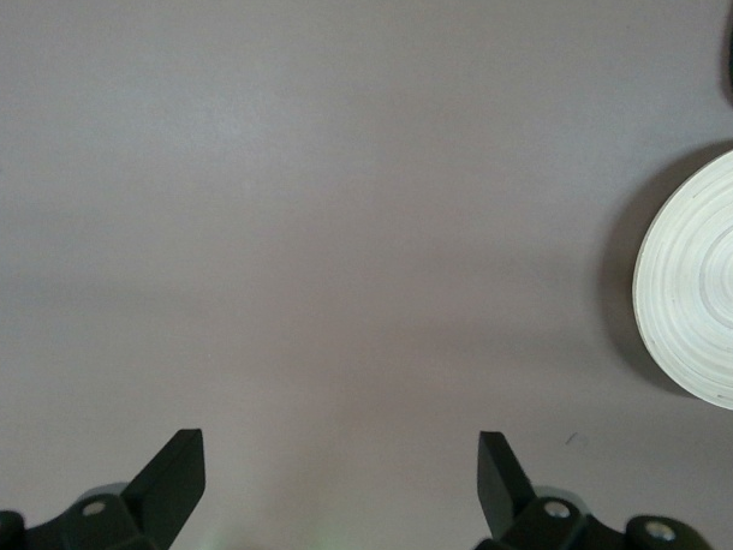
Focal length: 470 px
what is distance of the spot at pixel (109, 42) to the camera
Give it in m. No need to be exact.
About 0.51 meters.
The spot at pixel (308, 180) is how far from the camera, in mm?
About 529 millimeters.
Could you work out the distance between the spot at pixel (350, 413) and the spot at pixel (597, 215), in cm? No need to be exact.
About 37 centimeters.
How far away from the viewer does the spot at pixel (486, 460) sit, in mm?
About 139 millimeters.
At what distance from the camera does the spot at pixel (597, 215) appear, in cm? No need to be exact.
About 52 centimeters.
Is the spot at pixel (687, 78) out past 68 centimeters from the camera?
Nope.
